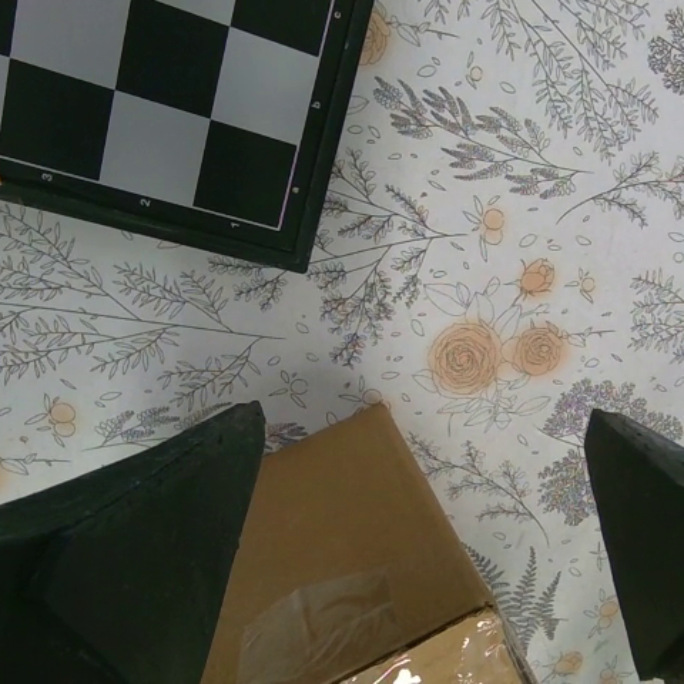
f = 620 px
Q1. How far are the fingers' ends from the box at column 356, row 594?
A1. approximately 6.7 cm

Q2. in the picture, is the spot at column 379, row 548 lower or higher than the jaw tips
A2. lower

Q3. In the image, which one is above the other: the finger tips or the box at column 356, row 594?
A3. the finger tips

